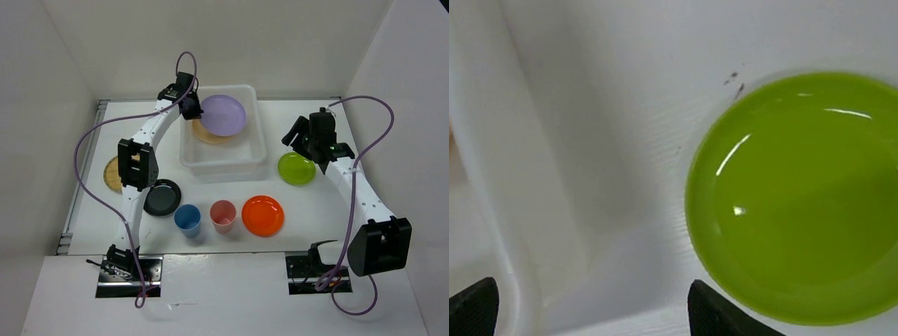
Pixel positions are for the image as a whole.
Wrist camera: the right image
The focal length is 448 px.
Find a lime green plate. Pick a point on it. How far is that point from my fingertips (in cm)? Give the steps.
Where the fingertips would meet: pixel (591, 289), depth ≈ 14.9 cm
Lime green plate: pixel (821, 195), depth ≈ 27.3 cm
Forward = object depth - fingertip depth = 27.3 - 14.9 = 12.4 cm
Right of the fingertips ≈ 13.6 cm
Down from the fingertips ≈ -4.1 cm
Distance = sqrt(forward^2 + right^2 + down^2) = sqrt(12.4^2 + 13.6^2 + (-4.1)^2) = 18.9 cm
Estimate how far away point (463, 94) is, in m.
0.25
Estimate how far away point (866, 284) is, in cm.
26.2
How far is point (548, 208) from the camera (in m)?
0.34
